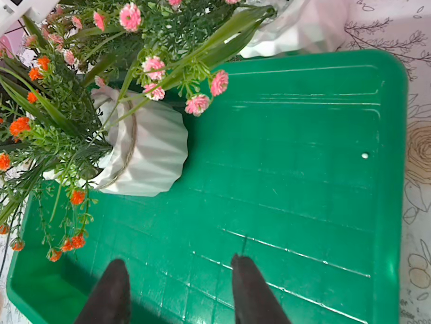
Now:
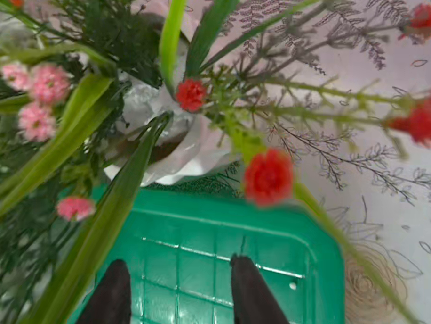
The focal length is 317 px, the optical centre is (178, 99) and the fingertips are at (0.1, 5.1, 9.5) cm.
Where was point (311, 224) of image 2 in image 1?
[380, 55]
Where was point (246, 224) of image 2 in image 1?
[331, 66]
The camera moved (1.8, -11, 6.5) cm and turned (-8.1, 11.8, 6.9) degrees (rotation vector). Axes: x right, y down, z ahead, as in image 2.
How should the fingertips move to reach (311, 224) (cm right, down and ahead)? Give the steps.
In image 1: (380, 55)
Lens distortion: small
Without the rotation = (380, 55) rotated by (8.1, -11.8, -6.9) degrees = (294, -4)
Shift in y = -4 − 224 = -228 px
Pixels from centre = -4 − 99 = -103 px
Depth = (focal length × move down − pixels from centre × move ahead) ÷ shift = (317 × (-11) − (-103) × 6.5) ÷ (-228) = (-3487 − (-669.5)) ÷ (-228) = -2817.5 ÷ (-228) = 12.4 cm
Right of the camera ≈ 5.2 cm
Down from the camera ≈ 4.6 cm
Offset = (right, down, depth) − fingertips = (5.2, 4.6, 12.4) − (0.1, 5.1, 9.5) = (5.1, -0.5, 2.9) cm
Between the fingers? no
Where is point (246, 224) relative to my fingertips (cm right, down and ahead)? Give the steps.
In image 1: (331, 66)
Lens distortion: small
Without the rotation = (331, 66) rotated by (8.1, -11.8, -6.9) degrees = (253, 10)
Shift in y = 10 − 224 = -214 px
Pixels from centre = 10 − 99 = -89 px
Depth = (focal length × move down − pixels from centre × move ahead) ÷ shift = (317 × (-11) − (-89) × 6.5) ÷ (-214) = (-3487 − (-578.5)) ÷ (-214) = -2908.5 ÷ (-214) = 13.6 cm
Right of the camera ≈ 2.9 cm
Down from the camera ≈ 5.0 cm
Offset = (right, down, depth) − fingertips = (2.9, 5.0, 13.6) − (0.1, 5.1, 9.5) = (2.8, -0.1, 4.1) cm
Between the fingers? no
